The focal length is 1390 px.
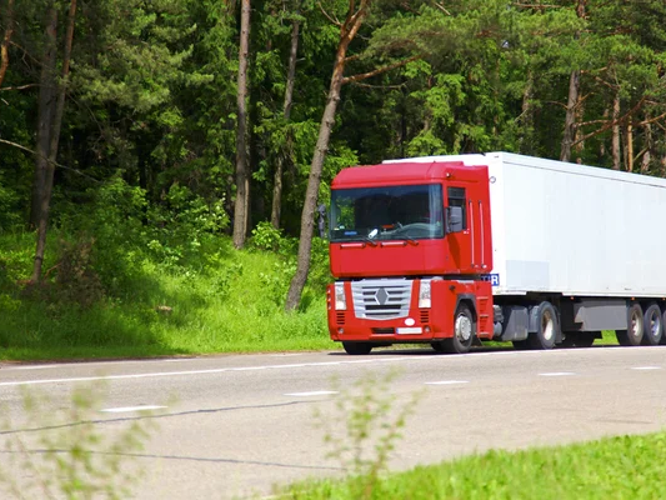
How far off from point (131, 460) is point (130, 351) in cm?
1626

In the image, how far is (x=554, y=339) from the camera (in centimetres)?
2913

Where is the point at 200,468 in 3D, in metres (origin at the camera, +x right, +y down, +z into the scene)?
(-0.88, 1.44, 9.20)

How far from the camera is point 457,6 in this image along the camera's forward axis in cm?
3316

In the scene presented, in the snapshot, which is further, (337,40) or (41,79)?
(337,40)

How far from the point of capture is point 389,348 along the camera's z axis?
31.3 meters

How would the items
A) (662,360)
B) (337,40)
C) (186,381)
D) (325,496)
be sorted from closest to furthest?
1. (325,496)
2. (186,381)
3. (662,360)
4. (337,40)

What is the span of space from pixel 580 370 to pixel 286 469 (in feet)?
38.0

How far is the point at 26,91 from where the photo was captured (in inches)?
1833

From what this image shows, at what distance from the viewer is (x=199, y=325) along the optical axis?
30.6 metres

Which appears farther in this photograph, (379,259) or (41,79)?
(41,79)

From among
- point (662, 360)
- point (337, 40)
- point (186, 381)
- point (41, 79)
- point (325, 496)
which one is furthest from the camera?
point (337, 40)

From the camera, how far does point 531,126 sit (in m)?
58.2

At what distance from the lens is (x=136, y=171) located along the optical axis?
167ft

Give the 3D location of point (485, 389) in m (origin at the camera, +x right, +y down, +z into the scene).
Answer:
(1.78, 1.63, 16.17)

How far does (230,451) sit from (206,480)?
4.72 ft

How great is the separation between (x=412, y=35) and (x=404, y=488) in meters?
25.4

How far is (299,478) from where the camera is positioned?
8760mm

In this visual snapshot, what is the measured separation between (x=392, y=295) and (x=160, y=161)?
80.4 feet

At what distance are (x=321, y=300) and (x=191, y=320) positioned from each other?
5.93m

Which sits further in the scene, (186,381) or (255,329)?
(255,329)

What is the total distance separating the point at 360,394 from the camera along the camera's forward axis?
14888 mm

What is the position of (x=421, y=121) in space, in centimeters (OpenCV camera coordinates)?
(352, -509, 5503)
